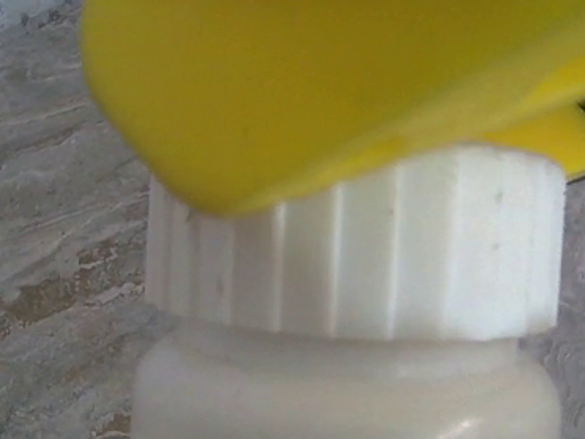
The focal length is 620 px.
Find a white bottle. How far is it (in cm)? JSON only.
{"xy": [346, 417], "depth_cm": 5.0}
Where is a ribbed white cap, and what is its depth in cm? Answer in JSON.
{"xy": [437, 247], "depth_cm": 5.0}
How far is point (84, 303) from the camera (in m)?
0.348
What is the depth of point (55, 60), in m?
0.498
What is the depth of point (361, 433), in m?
0.049
